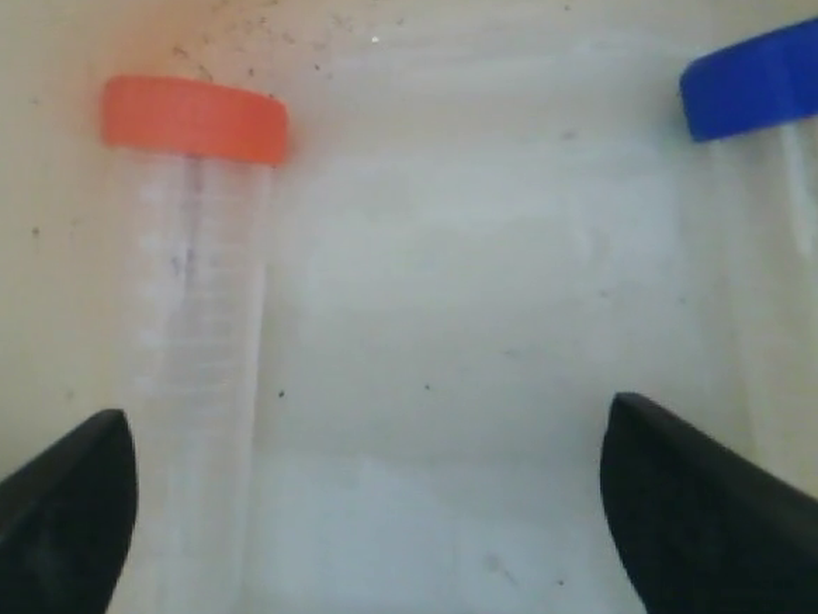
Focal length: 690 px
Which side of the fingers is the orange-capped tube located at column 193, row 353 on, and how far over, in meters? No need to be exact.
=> Left: 0.04 meters.
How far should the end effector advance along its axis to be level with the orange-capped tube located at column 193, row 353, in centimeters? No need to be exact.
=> Around 3 centimeters.
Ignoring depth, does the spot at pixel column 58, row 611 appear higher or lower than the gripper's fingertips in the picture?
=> Lower.
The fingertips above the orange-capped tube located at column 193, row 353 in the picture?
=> No.
